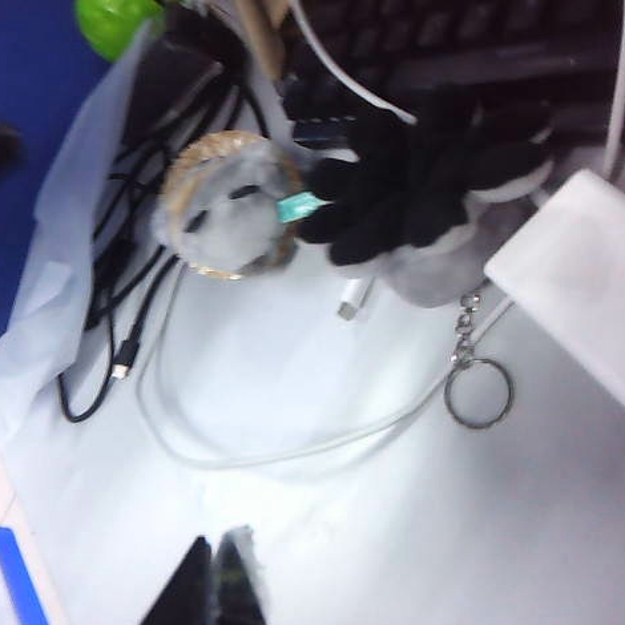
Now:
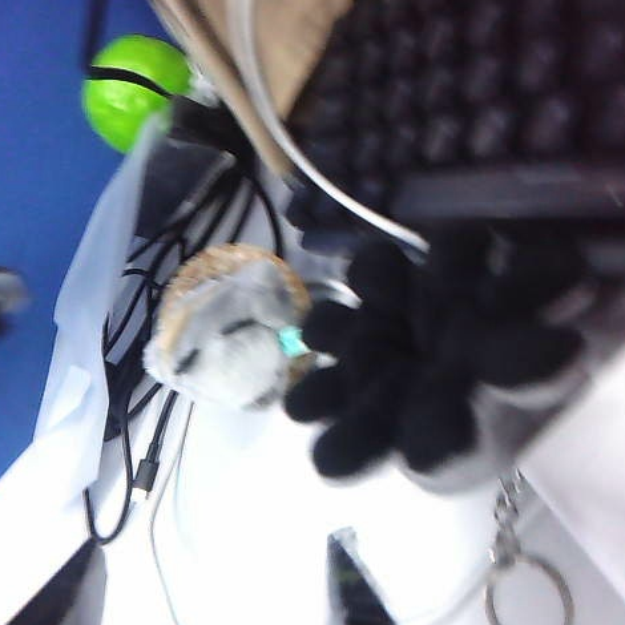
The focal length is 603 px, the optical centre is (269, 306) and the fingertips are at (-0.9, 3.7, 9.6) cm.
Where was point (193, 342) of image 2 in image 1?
[203, 204]
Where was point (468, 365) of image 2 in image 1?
[460, 178]
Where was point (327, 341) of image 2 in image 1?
[334, 188]
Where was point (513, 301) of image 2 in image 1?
[494, 136]
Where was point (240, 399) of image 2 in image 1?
[239, 260]
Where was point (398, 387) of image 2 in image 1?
[400, 206]
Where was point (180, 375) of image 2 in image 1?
[188, 234]
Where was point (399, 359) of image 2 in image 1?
[397, 192]
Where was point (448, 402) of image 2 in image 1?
[447, 200]
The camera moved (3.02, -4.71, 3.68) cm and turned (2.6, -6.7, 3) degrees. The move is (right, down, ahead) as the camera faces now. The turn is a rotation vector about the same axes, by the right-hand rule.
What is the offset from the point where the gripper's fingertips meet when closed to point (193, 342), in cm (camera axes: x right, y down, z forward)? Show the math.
Same point in image 1: (203, 204)
Lens distortion: small
With the camera's turn undone = (203, 204) rotated by (-2.6, 6.7, -3) degrees = (269, 234)
Disparity in y = 234 - 342 = -108 px
Pixels from centre = 234 - 306 = -72 px
Depth = (focal length * move down - pixels from centre * move ahead) / disparity = (603 * (-4.71) - (-72) * 3.68) / (-108) = (-2840.13 - (-264.96)) / (-108) = -2575.17 / (-108) = 23.8 cm
Right of the camera = (x - centre x) * depth / focal length = (193 - 269) * 23.8 / 603 = -3.0 cm
Down from the camera = (y - centre y) * depth / focal length = (342 - 306) * 23.8 / 603 = 1.4 cm
Offset = (right, down, depth) - fingertips = (-3.0, 1.4, 23.8) - (-0.9, 3.7, 9.6) = (-2.1, -2.3, 14.2) cm
Is that point where the fingertips would close? no
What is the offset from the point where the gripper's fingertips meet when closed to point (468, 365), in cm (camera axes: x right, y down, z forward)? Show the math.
Same point in image 1: (460, 178)
Lens distortion: small
With the camera's turn undone = (460, 178) rotated by (-2.6, 6.7, -3) degrees = (532, 189)
Disparity in y = 189 - 365 = -176 px
Pixels from centre = 189 - 306 = -117 px
Depth = (focal length * move down - pixels from centre * move ahead) / disparity = (603 * (-4.71) - (-117) * 3.68) / (-176) = (-2840.13 - (-430.56)) / (-176) = -2409.57 / (-176) = 13.7 cm
Right of the camera = (x - centre x) * depth / focal length = (468 - 269) * 13.7 / 603 = 4.5 cm
Down from the camera = (y - centre y) * depth / focal length = (365 - 306) * 13.7 / 603 = 1.3 cm
Offset = (right, down, depth) - fingertips = (4.5, 1.3, 13.7) - (-0.9, 3.7, 9.6) = (5.4, -2.4, 4.1) cm
Is that point where the fingertips would close? no
